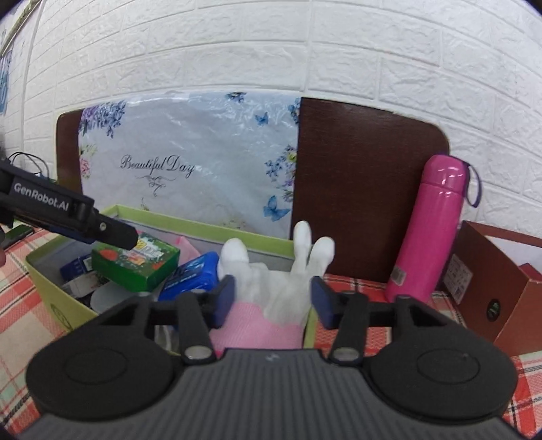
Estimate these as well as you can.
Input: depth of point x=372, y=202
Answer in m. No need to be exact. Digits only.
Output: 0.32
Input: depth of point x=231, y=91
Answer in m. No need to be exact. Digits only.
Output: 0.34
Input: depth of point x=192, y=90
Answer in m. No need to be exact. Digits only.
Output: 0.36
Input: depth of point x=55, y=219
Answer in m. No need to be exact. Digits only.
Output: 0.10
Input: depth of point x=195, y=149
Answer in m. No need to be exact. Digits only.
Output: 0.36
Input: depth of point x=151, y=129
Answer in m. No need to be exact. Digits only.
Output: 0.37
